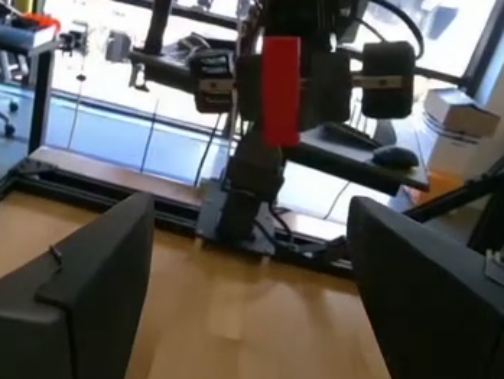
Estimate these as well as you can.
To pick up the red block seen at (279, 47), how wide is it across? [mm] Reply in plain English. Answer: In reality, the red block seen at (279, 47) is 27 millimeters wide.
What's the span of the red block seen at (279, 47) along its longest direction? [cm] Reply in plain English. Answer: Physically, the red block seen at (279, 47) is about 7.7 centimeters in length.
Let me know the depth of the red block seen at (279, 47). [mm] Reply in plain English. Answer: The red block seen at (279, 47) has a depth from the camera of 326 millimeters.
